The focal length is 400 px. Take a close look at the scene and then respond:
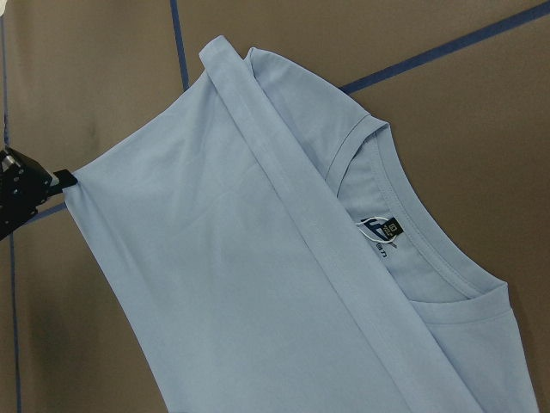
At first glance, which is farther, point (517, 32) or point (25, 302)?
point (25, 302)

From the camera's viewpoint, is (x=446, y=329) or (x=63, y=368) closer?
(x=446, y=329)

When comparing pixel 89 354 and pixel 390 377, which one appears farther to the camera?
pixel 89 354

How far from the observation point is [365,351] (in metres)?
0.345

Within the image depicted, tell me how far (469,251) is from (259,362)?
0.725 ft

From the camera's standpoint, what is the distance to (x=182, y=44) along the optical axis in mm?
493

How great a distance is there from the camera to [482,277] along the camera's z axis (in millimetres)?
309

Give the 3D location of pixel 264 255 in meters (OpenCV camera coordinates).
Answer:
(-0.012, 0.051, 0.402)

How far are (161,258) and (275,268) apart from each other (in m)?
0.153

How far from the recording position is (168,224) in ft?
1.538

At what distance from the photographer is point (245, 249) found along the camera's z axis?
0.413 metres

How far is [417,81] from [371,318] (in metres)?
0.210

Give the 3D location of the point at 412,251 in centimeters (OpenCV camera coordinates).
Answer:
(11.5, 3.9, 33.6)

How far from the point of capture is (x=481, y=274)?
0.309 m

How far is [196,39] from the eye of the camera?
1.582ft

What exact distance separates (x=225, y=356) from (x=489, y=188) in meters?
0.296

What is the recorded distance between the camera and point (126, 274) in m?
0.490

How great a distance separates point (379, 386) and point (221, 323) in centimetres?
17.0

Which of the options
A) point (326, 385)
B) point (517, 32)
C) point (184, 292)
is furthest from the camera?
point (184, 292)

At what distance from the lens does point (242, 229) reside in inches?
16.42

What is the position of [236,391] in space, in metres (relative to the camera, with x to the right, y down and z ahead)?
(-0.040, 0.188, 0.401)

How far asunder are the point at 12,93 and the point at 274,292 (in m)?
0.608

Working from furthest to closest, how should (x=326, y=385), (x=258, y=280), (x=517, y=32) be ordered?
(x=258, y=280)
(x=326, y=385)
(x=517, y=32)
